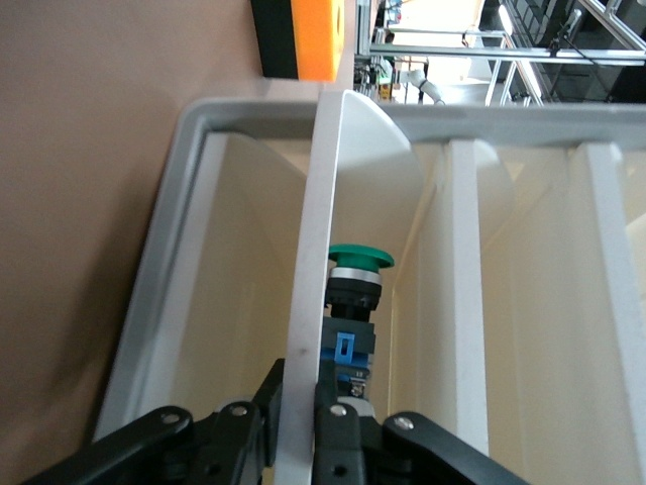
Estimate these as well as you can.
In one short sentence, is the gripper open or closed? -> The gripper is partly open, with its fingers on either side of a white divider.
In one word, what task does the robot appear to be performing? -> Grasping
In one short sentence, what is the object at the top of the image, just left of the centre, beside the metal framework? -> It is an orange and black block-shaped object.
How much more remote from the camera is the green-capped button near 357,258 than the surface at 151,383 in m? A rough figure will do. -> approx. 0.04 m
How far off is the surface at 302,404 from whoever took this picture in m? A rough figure will do. -> approx. 0.14 m
